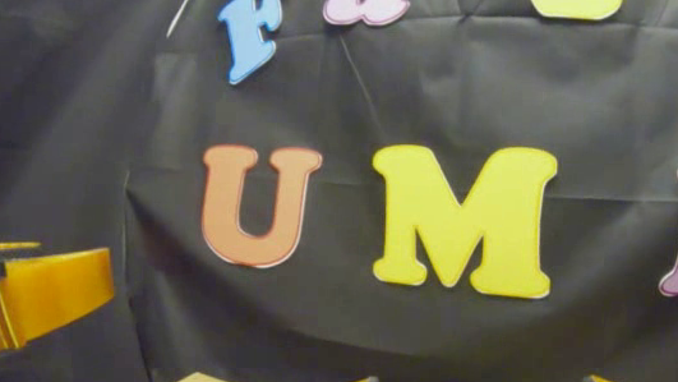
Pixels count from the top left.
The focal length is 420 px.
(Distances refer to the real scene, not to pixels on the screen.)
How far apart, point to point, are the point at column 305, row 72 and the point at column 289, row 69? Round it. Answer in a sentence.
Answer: The distance from the point at column 305, row 72 to the point at column 289, row 69 is 5 centimeters.
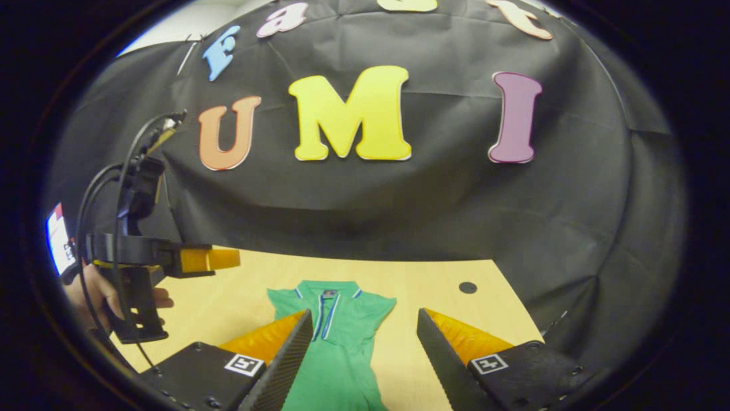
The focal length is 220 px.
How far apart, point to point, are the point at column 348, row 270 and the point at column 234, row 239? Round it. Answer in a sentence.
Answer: The distance from the point at column 348, row 270 to the point at column 234, row 239 is 55 centimeters.
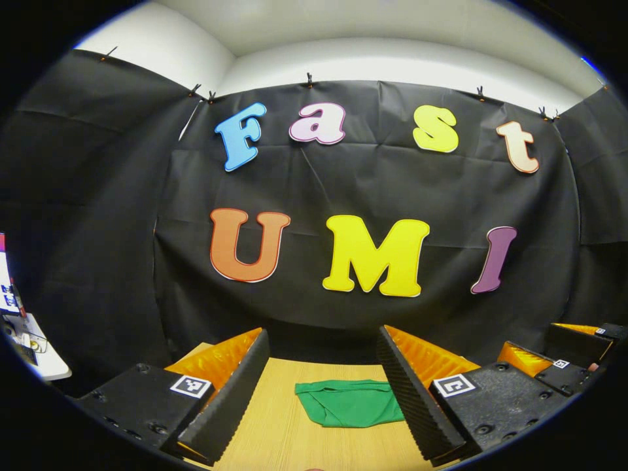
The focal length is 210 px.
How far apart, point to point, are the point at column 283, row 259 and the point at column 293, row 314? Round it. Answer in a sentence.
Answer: The distance from the point at column 283, row 259 to the point at column 293, row 314 is 20 centimeters.
